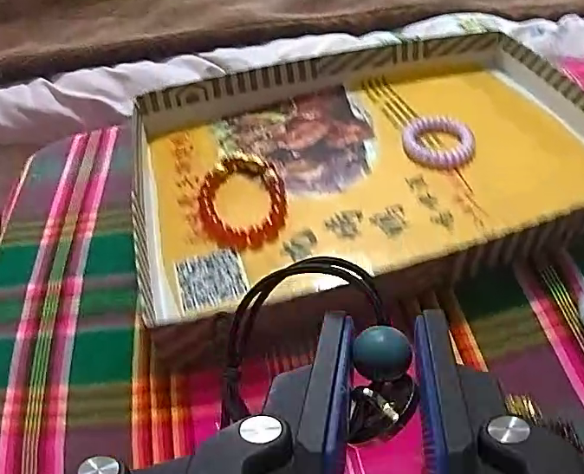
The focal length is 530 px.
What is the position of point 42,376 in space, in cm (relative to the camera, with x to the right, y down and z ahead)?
(-13.7, 7.6, 26.0)

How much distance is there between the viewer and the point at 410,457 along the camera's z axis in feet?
0.70

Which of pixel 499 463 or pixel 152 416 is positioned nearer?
pixel 499 463

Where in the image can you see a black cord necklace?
(256, 301)

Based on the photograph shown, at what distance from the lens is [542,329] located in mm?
250

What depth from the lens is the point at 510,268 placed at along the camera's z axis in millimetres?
281

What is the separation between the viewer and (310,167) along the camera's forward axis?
0.36 metres

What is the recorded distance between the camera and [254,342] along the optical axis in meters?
0.26

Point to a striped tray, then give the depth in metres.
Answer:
(575,226), 0.272 metres

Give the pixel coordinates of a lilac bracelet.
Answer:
(436,140)

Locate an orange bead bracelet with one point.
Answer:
(242, 201)

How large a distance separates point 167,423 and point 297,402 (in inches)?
6.75

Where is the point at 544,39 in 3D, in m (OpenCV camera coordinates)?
(0.323, -0.256, 0.602)

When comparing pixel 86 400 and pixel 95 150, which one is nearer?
pixel 86 400

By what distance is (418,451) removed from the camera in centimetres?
21.4

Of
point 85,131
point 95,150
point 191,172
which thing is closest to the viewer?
point 191,172

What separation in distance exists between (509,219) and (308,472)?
0.27 meters

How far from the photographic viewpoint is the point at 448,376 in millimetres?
89

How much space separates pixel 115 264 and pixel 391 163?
0.19 m

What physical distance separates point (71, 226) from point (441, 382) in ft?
1.03

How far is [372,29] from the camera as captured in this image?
658 mm
